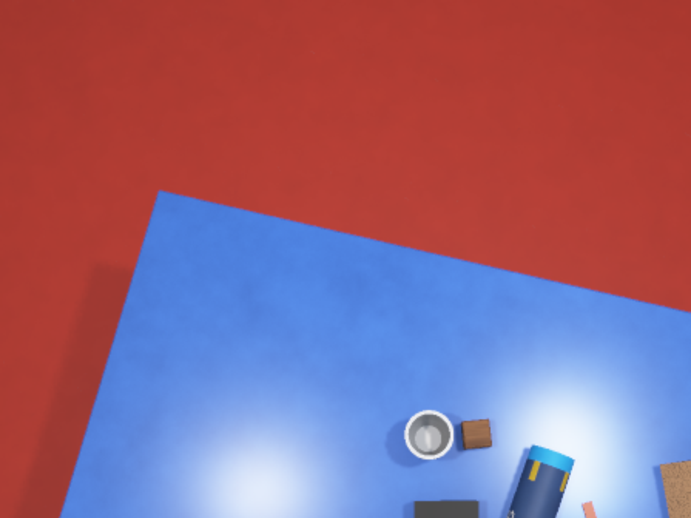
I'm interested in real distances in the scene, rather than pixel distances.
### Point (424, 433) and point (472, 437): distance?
5.4 cm

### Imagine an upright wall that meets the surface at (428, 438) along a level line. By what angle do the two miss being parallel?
90°

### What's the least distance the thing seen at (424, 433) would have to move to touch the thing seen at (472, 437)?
1.4 cm

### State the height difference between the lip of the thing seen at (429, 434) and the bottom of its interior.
6.5 cm

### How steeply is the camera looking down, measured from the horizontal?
74°

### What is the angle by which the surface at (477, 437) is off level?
0°

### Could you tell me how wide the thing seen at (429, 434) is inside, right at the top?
4.1 cm

